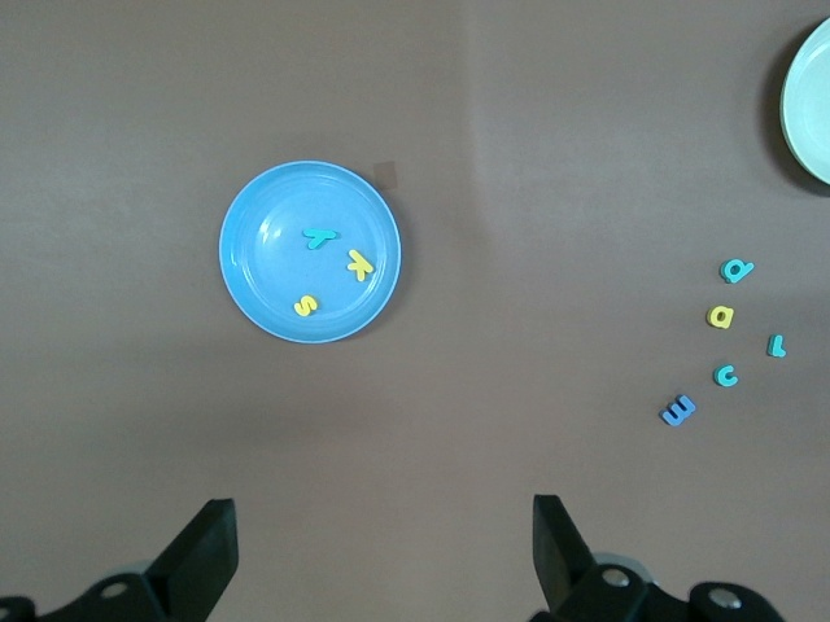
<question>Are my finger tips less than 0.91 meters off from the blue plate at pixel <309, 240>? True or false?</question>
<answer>True.</answer>
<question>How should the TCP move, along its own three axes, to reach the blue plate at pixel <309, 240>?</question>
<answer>Left: 0.113 meters, then up: 0.112 meters, then forward: 0.410 meters.</answer>
